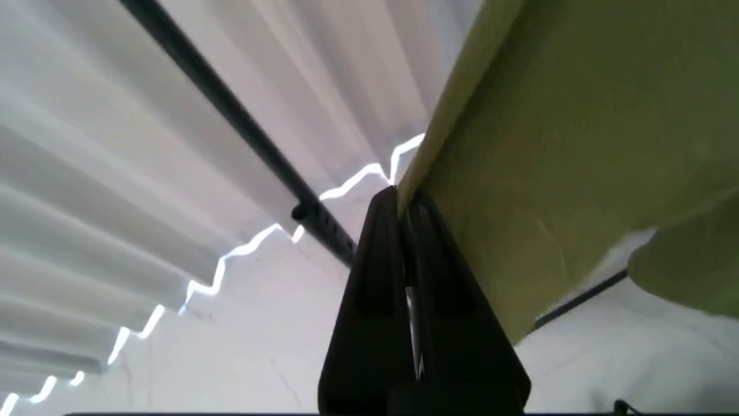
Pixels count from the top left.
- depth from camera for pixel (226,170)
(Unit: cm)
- 115.1 cm
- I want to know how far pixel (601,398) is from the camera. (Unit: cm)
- 85.3 cm
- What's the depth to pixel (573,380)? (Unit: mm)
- 889 mm
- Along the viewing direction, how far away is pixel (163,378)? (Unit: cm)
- 133.5 cm
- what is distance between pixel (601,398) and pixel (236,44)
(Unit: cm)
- 122.8 cm
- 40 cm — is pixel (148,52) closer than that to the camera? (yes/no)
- no
